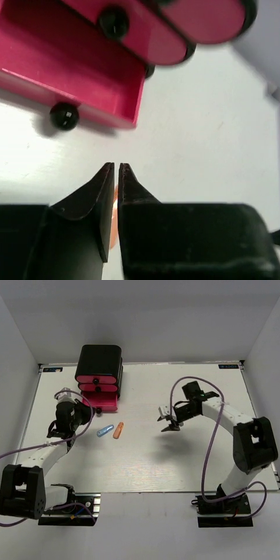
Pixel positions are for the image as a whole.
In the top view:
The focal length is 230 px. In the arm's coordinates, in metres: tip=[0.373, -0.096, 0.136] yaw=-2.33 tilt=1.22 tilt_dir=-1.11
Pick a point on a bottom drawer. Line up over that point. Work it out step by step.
Bottom drawer: at (59, 76)
Where the gripper would land: (39, 175)
Gap right in the image ≈ 0.010 m
Gap up in the image ≈ 0.111 m
Image right, in the arm's axes = (cos(yaw), sin(yaw)) = (cos(-2.33), sin(-2.33)) = (-0.688, -0.725)
Image up, in the arm's axes = (-sin(yaw), cos(yaw)) = (0.725, -0.688)
Move = gap right * image right + gap up * image up = 0.010 * (-0.688, -0.725) + 0.111 * (0.725, -0.688) = (0.074, -0.084) m
New position = tip + move = (0.373, -0.096) + (0.074, -0.084) = (0.447, -0.180) m
Distance to move = sqrt(0.074^2 + (-0.084)^2) = 0.112 m
Already lined up (within 0.02 m)? 0.112 >= 0.02, so no
